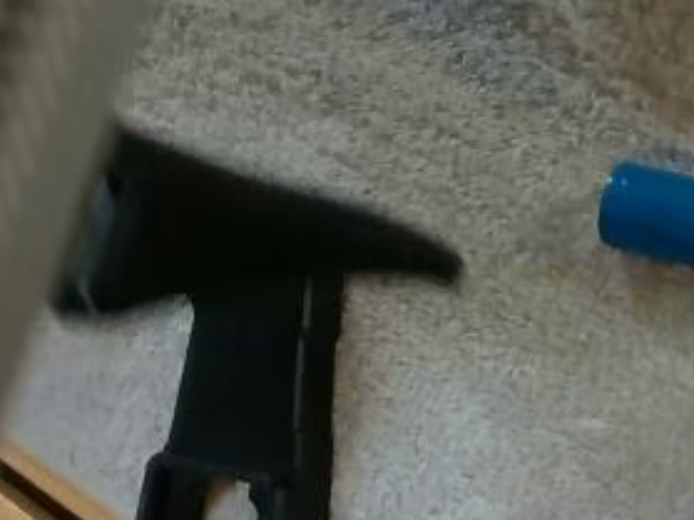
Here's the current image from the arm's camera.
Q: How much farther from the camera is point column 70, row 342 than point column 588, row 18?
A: Point column 70, row 342 sits 5.1 cm further back.
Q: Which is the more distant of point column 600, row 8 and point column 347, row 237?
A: That's point column 600, row 8.
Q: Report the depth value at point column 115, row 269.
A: Its depth is about 20.6 cm.
